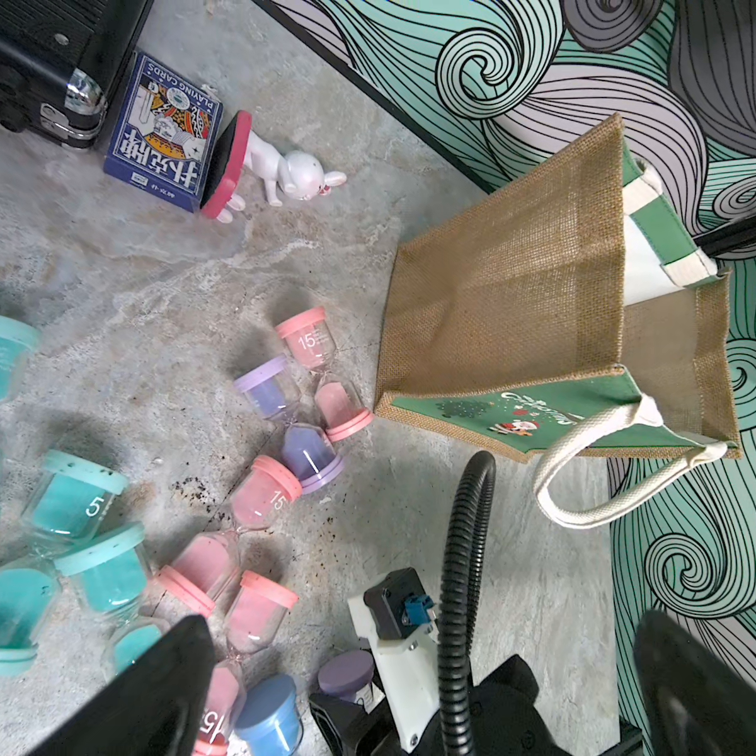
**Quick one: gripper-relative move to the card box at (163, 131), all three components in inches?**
7.4 inches to the left; 4.1 inches up; 11.4 inches forward

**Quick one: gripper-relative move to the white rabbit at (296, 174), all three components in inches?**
4.2 inches to the left; 3.0 inches up; 13.1 inches forward

